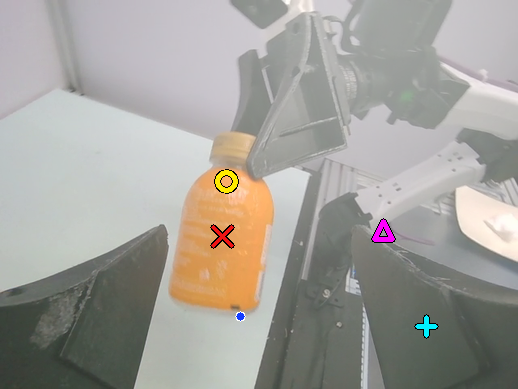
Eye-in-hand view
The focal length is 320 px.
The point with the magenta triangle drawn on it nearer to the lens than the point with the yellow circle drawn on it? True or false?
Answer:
False.
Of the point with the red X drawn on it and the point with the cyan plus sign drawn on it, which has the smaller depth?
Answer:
The point with the cyan plus sign drawn on it.
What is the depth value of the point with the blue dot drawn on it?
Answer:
50.7 cm.
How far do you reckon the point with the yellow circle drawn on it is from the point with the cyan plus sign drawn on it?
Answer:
14.1 cm.
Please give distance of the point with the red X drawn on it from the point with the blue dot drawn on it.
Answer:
36.0 cm.
